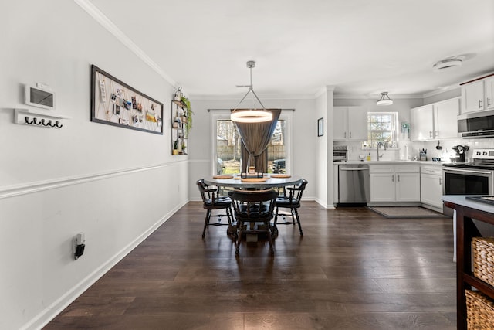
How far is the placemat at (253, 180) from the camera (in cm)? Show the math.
Edge pixels: (240, 179), (266, 179)
Real size ≈ 34.4 cm
Apparent size = 266 - 240 = 26 px
Focal length ≈ 250 px
Depth = focal length * real size / apparent size = 250 * 34.4 / 26 = 330.8 cm
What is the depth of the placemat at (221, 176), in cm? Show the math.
Edge pixels: (213, 176), (233, 176)
Real size ≈ 30.4 cm
Apparent size = 233 - 213 = 20 px
Depth = focal length * real size / apparent size = 250 * 30.4 / 20 = 380.0 cm
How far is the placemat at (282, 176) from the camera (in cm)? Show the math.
Edge pixels: (270, 176), (291, 176)
Real size ≈ 31.8 cm
Apparent size = 291 - 270 = 21 px
Depth = focal length * real size / apparent size = 250 * 31.8 / 21 = 378.6 cm
